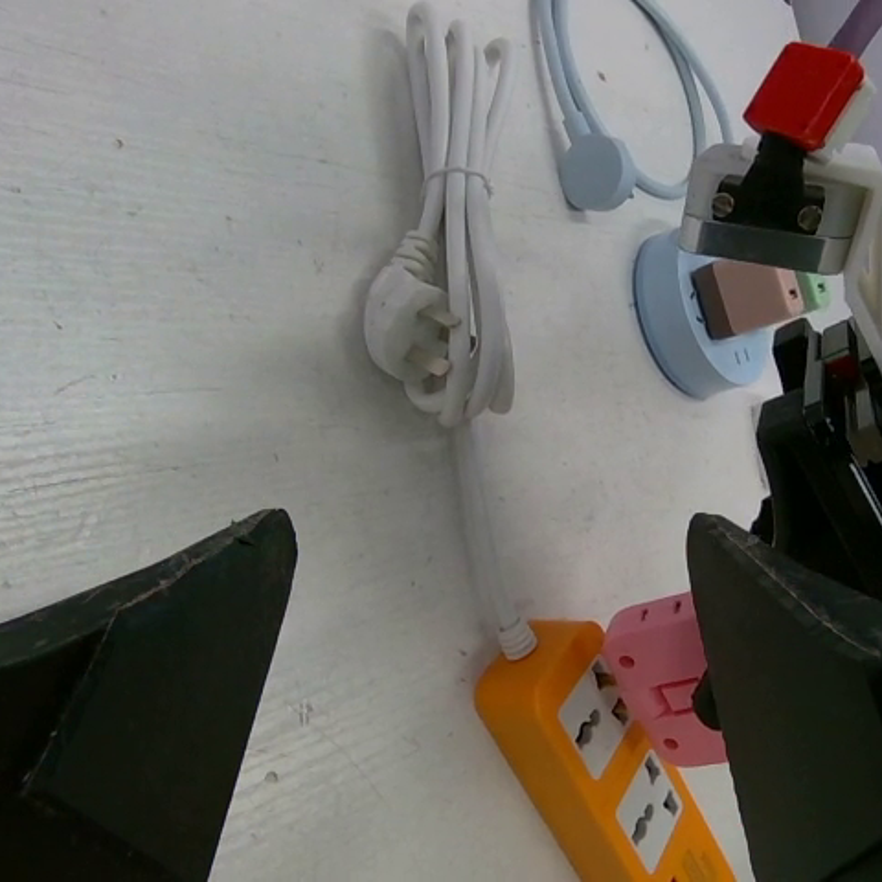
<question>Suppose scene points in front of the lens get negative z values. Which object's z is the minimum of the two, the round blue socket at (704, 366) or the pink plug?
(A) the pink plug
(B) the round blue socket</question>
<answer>(B)</answer>
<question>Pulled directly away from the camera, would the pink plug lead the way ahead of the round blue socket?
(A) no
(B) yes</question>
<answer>(A)</answer>
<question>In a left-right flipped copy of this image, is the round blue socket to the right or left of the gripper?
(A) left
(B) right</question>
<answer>(A)</answer>
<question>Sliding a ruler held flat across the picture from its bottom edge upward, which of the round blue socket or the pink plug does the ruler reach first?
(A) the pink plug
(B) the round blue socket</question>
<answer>(A)</answer>
